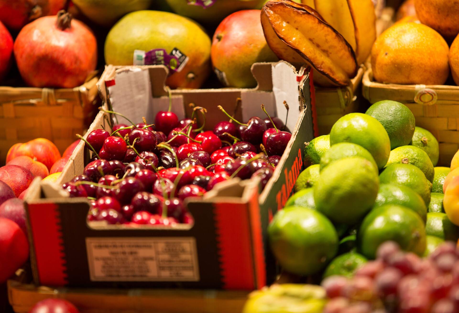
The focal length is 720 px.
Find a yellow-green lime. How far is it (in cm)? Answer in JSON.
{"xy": [391, 230], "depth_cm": 56.7}
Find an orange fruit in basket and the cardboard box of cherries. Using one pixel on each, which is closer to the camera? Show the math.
Orange fruit in basket: pixel (411, 55), depth ≈ 80.2 cm
Cardboard box of cherries: pixel (173, 183), depth ≈ 65.6 cm
Comparison: 65.6 < 80.2
Answer: cardboard box of cherries
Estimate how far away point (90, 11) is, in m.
0.922
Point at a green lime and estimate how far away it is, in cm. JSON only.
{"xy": [302, 239], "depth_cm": 57.0}
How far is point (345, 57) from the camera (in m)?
0.825
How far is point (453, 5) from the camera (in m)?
0.819
